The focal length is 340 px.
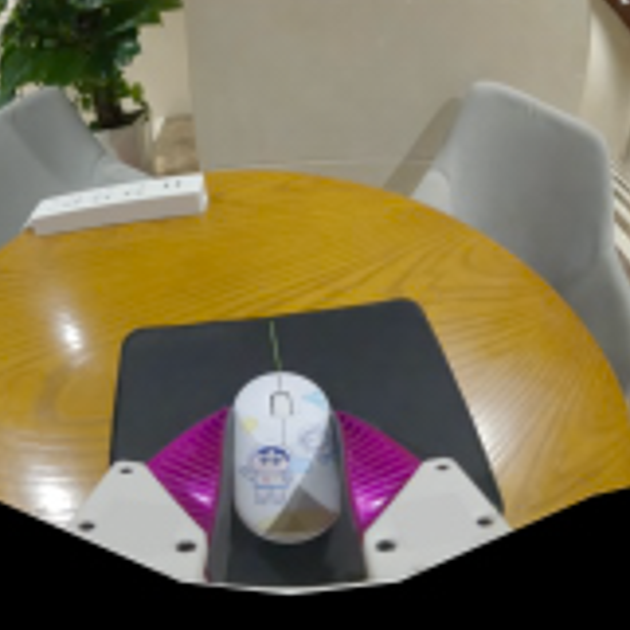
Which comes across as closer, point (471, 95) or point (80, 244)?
point (80, 244)

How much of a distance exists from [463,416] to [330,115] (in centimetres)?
78.2

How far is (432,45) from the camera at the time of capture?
64.2cm

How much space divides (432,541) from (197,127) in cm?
85.5

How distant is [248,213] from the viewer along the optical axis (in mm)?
360

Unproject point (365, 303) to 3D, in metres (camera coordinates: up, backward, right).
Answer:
(0.009, -0.284, 0.043)

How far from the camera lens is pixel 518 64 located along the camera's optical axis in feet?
2.29

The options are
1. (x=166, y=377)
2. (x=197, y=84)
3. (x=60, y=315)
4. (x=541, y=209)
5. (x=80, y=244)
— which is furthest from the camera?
(x=541, y=209)

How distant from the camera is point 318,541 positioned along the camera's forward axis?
6.57 inches

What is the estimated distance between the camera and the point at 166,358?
0.778ft

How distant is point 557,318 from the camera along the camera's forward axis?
0.949ft

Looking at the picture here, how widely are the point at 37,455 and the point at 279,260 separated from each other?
27.3 cm

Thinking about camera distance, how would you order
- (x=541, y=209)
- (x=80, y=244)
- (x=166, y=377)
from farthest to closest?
(x=541, y=209) > (x=80, y=244) > (x=166, y=377)

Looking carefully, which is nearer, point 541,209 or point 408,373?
point 408,373

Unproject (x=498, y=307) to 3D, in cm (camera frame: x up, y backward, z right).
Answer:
(0.4, -29.4, 17.6)

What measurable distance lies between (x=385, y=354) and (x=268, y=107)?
70.4 centimetres

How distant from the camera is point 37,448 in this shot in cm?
17.3

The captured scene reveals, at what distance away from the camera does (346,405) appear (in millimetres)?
226

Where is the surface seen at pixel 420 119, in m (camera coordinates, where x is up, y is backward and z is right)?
(0.536, -0.812, 0.307)

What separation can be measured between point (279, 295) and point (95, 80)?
1104 mm

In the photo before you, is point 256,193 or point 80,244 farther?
point 256,193

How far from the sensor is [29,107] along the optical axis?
1.798 feet

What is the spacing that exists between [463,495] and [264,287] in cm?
23.8
